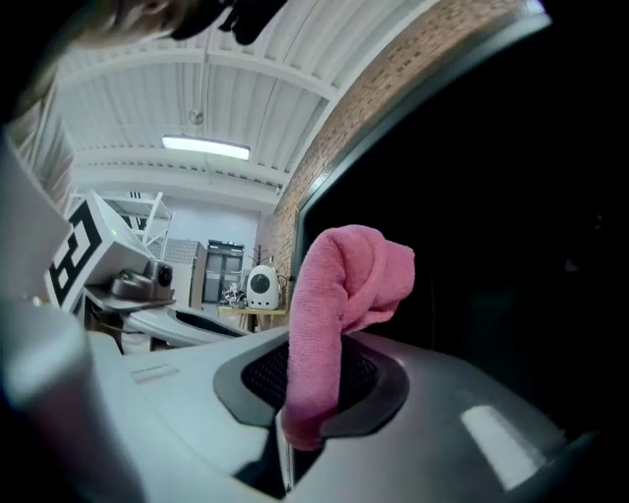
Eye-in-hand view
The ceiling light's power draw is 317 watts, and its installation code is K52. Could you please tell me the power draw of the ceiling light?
The ceiling light's power draw is 317 watts.
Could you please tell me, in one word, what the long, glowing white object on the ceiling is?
Light
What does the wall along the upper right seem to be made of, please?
The wall seems to be made of brick.
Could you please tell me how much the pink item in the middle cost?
I'm sorry, but the photo doesn't show how much the pink item cost.
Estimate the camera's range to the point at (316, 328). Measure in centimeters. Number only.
6.6
